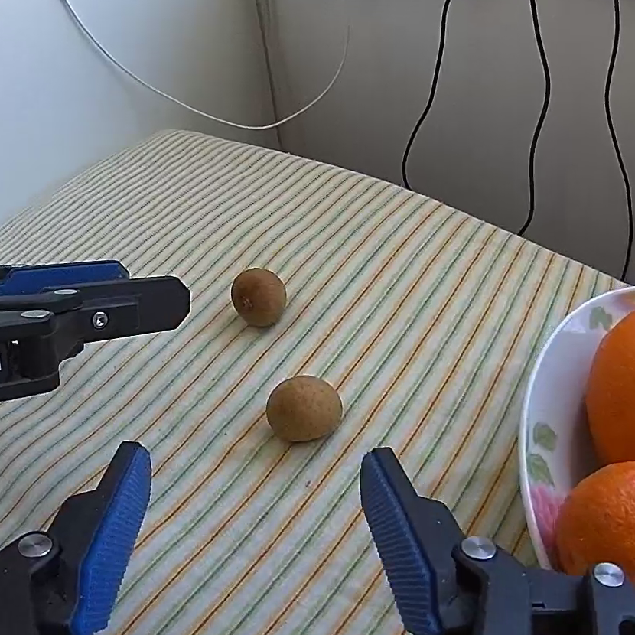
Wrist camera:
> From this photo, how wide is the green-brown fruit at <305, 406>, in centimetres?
I'd put it at 2.8 cm.
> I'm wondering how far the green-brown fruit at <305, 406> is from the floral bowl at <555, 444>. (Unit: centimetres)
Looks like 9.1 cm.
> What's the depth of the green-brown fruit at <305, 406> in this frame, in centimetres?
I'd say 16.8 cm.
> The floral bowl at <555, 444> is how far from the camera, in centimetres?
Somewhere near 13.2 cm.
